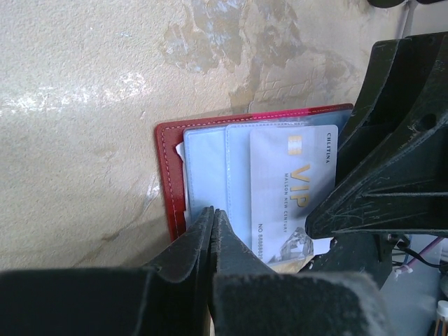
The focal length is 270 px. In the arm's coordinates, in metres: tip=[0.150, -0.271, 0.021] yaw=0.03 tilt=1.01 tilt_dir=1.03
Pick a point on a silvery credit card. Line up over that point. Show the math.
Silvery credit card: at (292, 159)
Spot straight below the gripper: (200, 212)
Gap right in the picture ~ 0.040 m
Gap up in the picture ~ 0.030 m
Picture right, in the arm's axes = (cos(yaw), sin(yaw)) = (cos(0.03), sin(0.03)) = (1.000, 0.030)
Picture up, in the arm's axes = (-sin(yaw), cos(yaw)) = (-0.030, 1.000)
Move = gap right * picture right + gap up * picture up = 0.040 * (1.000, 0.030) + 0.030 * (-0.030, 1.000) = (0.039, 0.031) m
Goal = tip + move = (0.150, -0.271) + (0.039, 0.031) = (0.189, -0.240) m
Length of the move = sqrt(0.039**2 + 0.031**2) = 0.050 m
Lined up before the move (within 0.02 m)? 0.050 >= 0.02, so no
